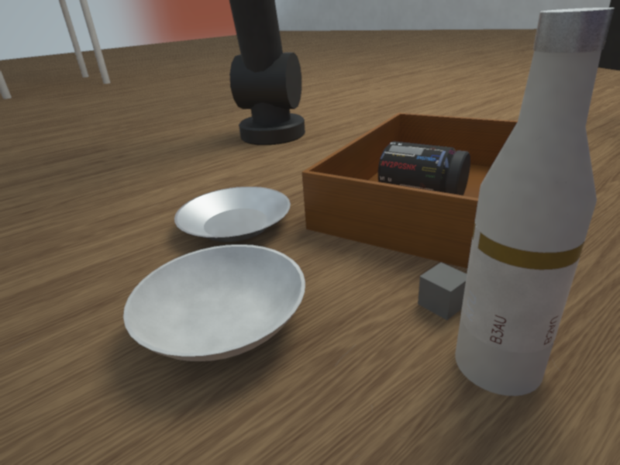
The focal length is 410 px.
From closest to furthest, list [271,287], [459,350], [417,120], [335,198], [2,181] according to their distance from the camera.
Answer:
[459,350], [271,287], [335,198], [417,120], [2,181]

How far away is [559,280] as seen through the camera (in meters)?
0.233

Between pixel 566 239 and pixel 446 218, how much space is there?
0.593 ft

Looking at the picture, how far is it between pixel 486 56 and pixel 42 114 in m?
1.749

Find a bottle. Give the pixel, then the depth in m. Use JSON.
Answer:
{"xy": [534, 211], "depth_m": 0.214}

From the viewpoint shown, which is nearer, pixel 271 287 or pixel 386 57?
pixel 271 287

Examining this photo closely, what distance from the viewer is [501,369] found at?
0.269m

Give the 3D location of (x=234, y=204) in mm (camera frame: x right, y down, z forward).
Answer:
(-105, -39, 565)

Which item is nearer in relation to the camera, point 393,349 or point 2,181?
point 393,349

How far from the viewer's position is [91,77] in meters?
2.026

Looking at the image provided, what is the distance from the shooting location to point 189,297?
0.385m

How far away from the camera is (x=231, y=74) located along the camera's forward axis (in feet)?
2.603

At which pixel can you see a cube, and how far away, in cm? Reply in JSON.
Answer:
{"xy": [442, 291], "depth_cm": 33.9}

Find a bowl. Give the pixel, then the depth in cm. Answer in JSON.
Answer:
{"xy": [215, 302], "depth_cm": 38.2}

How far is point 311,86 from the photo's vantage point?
140.6 centimetres

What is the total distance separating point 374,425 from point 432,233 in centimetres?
21.1

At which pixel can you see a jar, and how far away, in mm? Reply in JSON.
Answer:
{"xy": [425, 167], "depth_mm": 507}

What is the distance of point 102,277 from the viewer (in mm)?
438

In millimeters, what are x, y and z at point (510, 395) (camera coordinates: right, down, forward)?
(137, 111, 278)

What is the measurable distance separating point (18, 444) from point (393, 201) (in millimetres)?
361

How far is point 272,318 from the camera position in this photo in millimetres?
352
